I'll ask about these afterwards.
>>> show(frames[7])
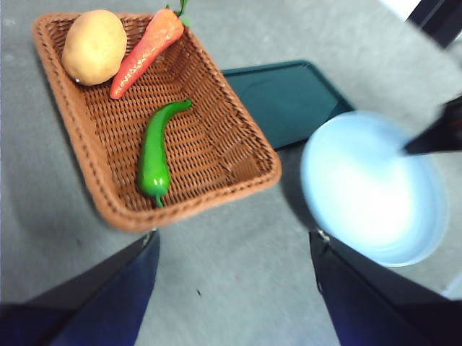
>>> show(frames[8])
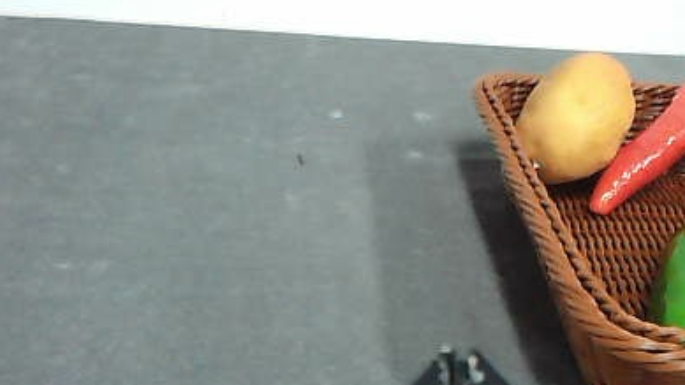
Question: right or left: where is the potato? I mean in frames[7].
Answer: left

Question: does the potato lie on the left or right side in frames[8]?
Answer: right

